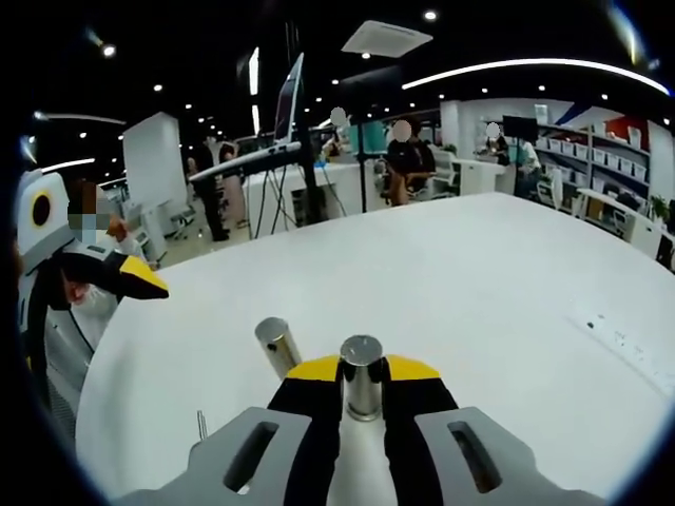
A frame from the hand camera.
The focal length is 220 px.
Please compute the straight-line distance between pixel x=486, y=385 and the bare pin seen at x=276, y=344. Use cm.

approx 14.6 cm

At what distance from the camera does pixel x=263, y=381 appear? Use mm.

I'd say 144 mm.

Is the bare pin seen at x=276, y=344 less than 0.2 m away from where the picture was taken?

Yes.

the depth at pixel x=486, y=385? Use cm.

About 12.1 cm from the camera.

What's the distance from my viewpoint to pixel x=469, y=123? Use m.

Depth: 4.337 m.

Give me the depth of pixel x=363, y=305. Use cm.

Its depth is about 22.3 cm.

